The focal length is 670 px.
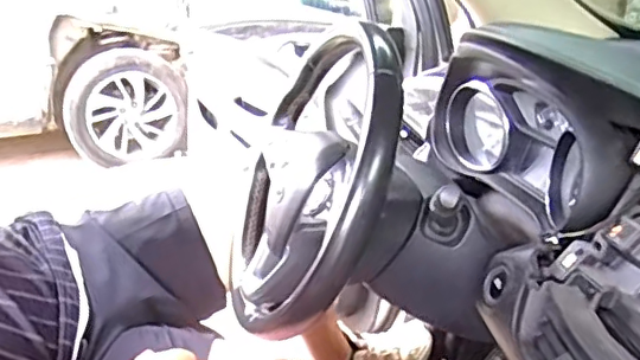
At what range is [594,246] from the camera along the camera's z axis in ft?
2.079

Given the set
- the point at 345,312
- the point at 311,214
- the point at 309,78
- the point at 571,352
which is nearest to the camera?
the point at 571,352

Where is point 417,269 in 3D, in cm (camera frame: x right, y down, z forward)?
(10.9, 9.9, 73.8)

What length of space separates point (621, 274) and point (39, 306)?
0.605 m

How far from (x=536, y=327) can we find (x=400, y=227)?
6.66 inches

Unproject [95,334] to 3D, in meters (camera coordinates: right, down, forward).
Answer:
(-0.266, 0.183, 0.789)

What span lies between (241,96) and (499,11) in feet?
2.823

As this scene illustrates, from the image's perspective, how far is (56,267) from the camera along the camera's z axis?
820 millimetres

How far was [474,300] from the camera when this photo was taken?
72.6cm

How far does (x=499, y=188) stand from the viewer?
2.806ft

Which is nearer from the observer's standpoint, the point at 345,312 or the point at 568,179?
the point at 568,179

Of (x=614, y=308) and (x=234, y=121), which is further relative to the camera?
(x=234, y=121)

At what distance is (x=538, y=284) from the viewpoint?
25.16 inches

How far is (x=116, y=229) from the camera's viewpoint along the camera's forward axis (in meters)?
0.923

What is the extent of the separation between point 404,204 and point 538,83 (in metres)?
0.182

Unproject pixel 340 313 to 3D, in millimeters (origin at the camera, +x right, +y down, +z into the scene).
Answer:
(47, 301, 1501)

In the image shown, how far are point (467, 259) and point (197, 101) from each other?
131.6 cm

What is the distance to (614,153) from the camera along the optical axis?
0.637 m

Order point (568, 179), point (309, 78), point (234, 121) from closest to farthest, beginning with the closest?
1. point (568, 179)
2. point (309, 78)
3. point (234, 121)

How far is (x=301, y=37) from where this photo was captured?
1.557 meters

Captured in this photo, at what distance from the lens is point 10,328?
684mm

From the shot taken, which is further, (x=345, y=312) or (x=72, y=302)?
(x=345, y=312)

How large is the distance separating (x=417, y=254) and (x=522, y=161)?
0.222 m
